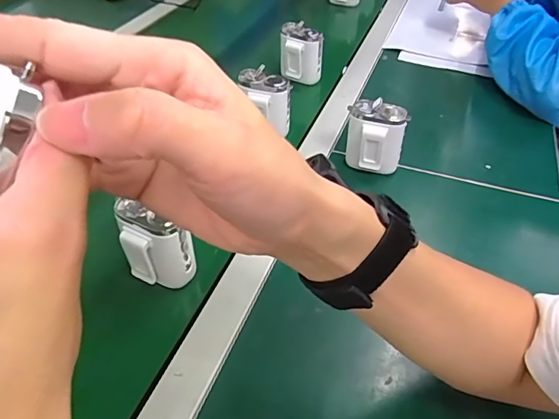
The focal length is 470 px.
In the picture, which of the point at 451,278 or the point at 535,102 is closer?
the point at 451,278

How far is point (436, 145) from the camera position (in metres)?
0.635

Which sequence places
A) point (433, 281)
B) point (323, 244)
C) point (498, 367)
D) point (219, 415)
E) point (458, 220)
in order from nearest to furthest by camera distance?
point (323, 244)
point (433, 281)
point (498, 367)
point (219, 415)
point (458, 220)

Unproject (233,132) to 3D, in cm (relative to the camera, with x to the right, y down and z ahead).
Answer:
(-1.5, -2.6, 16.2)

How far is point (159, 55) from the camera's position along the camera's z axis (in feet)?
0.558

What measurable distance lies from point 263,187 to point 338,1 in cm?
97.1

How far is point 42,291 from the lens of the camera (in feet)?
0.459

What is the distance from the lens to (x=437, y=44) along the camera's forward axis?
34.51 inches

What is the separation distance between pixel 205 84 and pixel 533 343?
0.267 metres

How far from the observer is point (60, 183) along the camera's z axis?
15.1cm

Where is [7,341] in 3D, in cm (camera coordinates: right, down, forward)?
(-7.2, 3.5, 13.4)

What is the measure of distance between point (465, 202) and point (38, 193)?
50.9 cm

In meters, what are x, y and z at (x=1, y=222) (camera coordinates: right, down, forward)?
(-0.076, 0.004, 0.137)

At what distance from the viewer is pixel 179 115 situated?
0.491 ft

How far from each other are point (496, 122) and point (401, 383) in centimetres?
46.2

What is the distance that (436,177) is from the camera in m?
0.589

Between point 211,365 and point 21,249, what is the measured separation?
0.969ft

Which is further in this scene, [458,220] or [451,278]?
[458,220]

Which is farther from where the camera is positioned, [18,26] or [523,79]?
[523,79]

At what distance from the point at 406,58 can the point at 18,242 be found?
817 millimetres

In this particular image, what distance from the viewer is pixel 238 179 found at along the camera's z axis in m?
0.165

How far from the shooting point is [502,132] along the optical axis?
665 mm

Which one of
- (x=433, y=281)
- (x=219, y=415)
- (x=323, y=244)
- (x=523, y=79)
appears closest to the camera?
(x=323, y=244)
